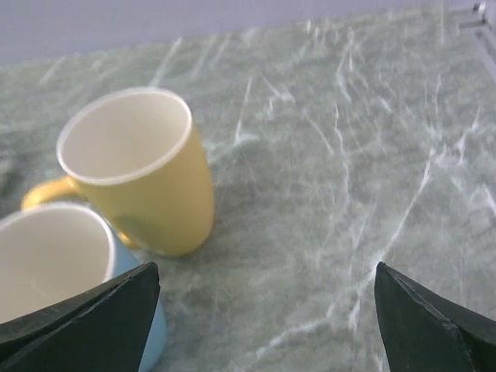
> If a cloth is pulled across the picture starting from the left edge, which gets covered first: the yellow cup at 132,157 or the mug at 43,255?
the mug
> Splitting the photo down the middle, which half would be wrong to throw away if the yellow cup at 132,157 is needed, right or left?
left
> Suppose someone nudged the mug at 43,255 closer to the gripper. In the camera's view, would it shift left or right?
right
